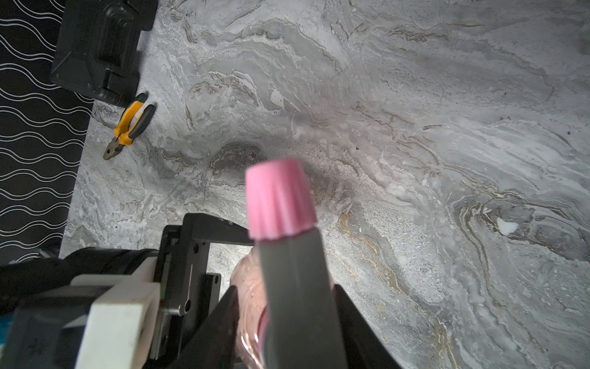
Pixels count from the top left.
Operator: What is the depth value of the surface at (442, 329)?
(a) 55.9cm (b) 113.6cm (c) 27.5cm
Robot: (c) 27.5cm
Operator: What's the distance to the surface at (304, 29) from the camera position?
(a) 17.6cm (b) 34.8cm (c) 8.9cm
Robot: (b) 34.8cm
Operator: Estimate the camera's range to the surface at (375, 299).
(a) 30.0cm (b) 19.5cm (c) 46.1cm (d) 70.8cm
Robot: (a) 30.0cm
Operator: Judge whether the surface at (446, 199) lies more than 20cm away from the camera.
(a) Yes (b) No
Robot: (a) Yes
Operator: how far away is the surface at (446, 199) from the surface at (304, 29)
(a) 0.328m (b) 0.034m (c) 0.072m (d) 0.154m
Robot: (a) 0.328m
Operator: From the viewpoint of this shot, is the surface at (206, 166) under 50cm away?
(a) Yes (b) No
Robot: (a) Yes
